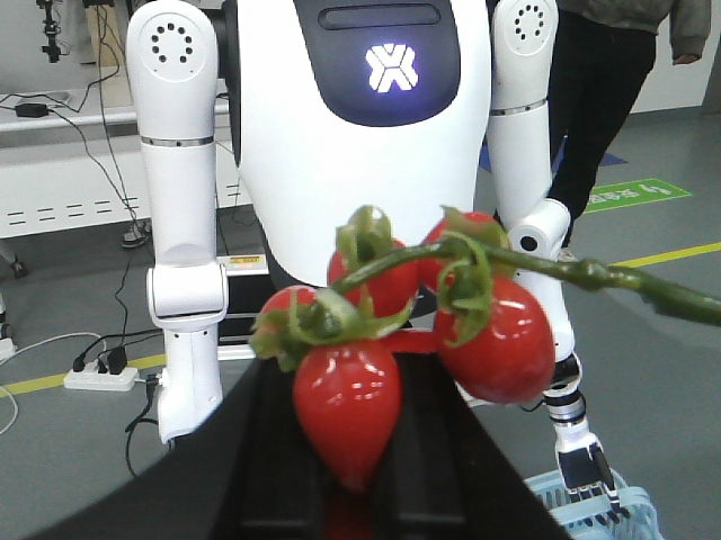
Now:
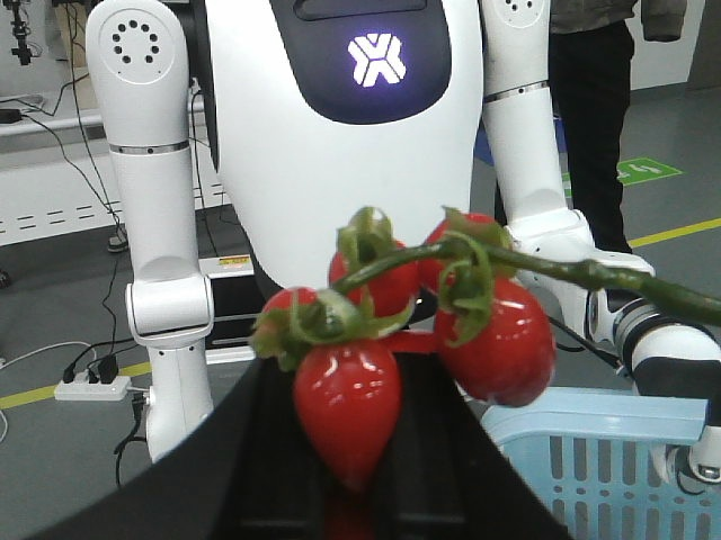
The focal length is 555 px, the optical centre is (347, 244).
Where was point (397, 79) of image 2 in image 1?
[409, 86]
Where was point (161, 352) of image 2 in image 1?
[176, 335]
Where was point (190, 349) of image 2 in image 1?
[204, 333]
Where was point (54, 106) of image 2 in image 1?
[80, 103]
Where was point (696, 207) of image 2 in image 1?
[704, 229]
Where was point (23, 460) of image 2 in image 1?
[31, 444]
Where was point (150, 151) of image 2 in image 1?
[178, 144]
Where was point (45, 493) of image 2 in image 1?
[52, 476]
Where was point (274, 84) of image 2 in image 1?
[296, 87]
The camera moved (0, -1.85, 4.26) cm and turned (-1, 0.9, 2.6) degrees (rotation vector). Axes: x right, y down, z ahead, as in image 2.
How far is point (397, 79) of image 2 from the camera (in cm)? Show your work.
Match in image 1: (409, 86)
Lens distortion: small
With the camera's turn undone = (409, 86) rotated by (1, -0.9, -2.6) degrees = (393, 73)
Disparity in y = 73 - 79 = -6 px, too small to triangulate
Depth ≈ 54.6 cm
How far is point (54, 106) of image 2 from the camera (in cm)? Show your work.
Match in image 1: (80, 103)
Lens distortion: small
With the camera's turn undone = (80, 103) rotated by (1, -0.9, -2.6) degrees = (62, 104)
Disparity in x = 62 - 54 = 8 px, too small to triangulate
Depth ≈ 197.4 cm
